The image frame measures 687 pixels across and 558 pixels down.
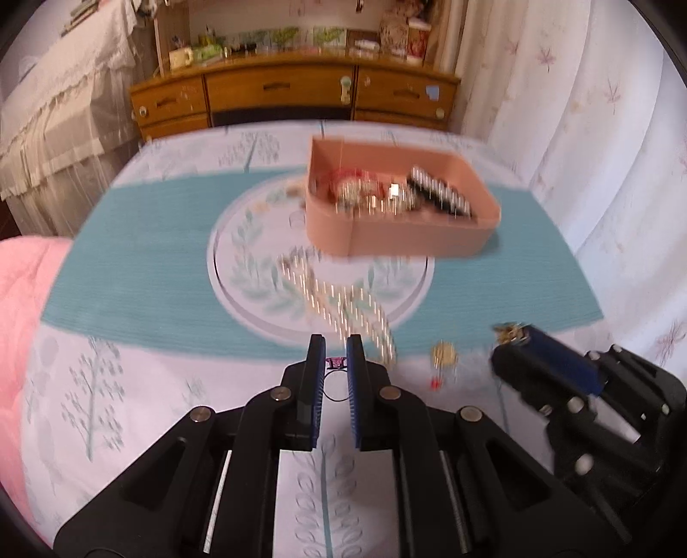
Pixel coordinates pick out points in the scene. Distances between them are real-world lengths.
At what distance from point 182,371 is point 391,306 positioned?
16.2 cm

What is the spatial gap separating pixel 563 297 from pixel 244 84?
0.96 metres

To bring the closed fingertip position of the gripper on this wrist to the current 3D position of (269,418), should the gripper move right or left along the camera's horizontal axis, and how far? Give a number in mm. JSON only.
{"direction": "left", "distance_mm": 20}

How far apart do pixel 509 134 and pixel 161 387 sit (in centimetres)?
77.1

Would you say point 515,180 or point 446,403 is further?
point 515,180

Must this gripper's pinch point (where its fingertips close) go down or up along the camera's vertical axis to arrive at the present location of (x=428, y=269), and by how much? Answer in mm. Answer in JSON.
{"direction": "up", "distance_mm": 35}

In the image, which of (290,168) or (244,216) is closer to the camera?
(244,216)

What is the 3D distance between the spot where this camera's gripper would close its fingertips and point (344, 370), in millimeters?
47

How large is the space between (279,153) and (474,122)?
664 mm

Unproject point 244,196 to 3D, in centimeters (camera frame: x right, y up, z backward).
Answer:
(-10.1, 8.0, -26.8)

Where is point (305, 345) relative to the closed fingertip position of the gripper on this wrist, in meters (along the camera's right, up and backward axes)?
(-0.021, -0.017, -0.043)

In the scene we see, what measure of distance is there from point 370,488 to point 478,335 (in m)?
0.14

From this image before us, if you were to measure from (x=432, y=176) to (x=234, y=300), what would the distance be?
10.35 inches

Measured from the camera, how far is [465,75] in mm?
638

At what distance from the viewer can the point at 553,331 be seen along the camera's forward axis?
18.4cm

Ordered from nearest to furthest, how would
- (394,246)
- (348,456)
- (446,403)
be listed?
(348,456), (446,403), (394,246)

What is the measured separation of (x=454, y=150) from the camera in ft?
1.24

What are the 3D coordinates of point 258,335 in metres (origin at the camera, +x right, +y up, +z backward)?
(-0.055, -0.046, -0.176)

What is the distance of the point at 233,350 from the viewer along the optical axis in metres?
0.17

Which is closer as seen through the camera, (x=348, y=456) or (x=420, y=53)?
(x=348, y=456)

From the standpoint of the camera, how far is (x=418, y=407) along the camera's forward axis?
70mm

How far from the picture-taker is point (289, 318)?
0.610 feet

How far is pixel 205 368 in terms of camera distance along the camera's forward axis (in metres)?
0.16

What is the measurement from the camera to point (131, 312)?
0.17 metres

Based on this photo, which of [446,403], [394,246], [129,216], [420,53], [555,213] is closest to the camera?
[446,403]

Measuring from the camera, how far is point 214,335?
172 millimetres

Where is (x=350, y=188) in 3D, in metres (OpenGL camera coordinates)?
(0.014, 0.085, -0.265)
